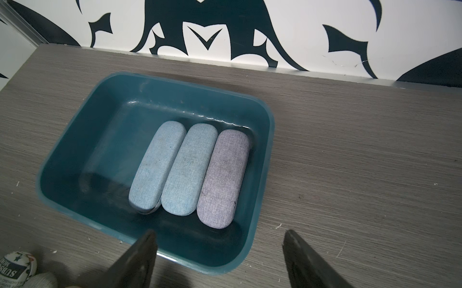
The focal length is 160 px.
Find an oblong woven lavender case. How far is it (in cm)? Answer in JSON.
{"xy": [219, 196], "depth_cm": 24.6}
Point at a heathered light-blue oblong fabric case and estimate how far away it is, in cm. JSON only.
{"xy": [150, 179], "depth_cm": 27.0}
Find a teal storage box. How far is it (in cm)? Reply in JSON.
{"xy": [87, 172], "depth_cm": 31.3}
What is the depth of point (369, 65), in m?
0.35
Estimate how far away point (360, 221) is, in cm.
25.5
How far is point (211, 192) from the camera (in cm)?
24.9
